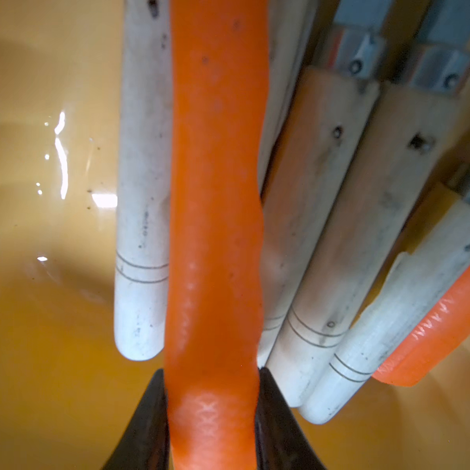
1. What left-right and up-down translation of the end effector aligns it with the orange-handled sickle at (212, 204), leaving depth alone? Give it in m. Answer in a sentence.
Jog 0.000 meters to the right and 0.067 meters up.
